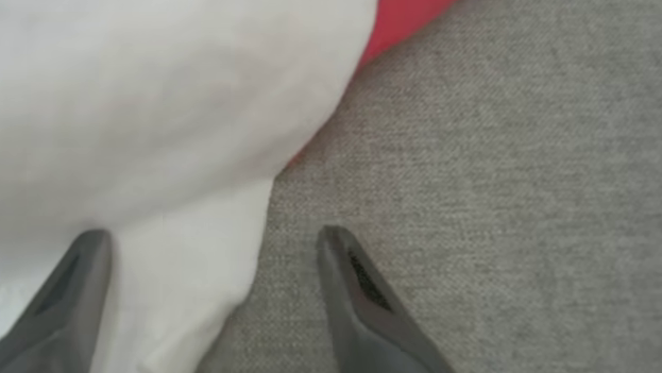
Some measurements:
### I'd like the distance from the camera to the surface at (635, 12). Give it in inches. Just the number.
5.5

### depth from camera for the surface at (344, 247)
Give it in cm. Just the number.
10.0

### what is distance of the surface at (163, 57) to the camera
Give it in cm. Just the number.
8.3

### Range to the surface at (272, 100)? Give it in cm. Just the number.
9.4

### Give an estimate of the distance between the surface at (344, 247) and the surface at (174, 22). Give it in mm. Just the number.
50

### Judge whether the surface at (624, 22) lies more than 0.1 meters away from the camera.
Yes

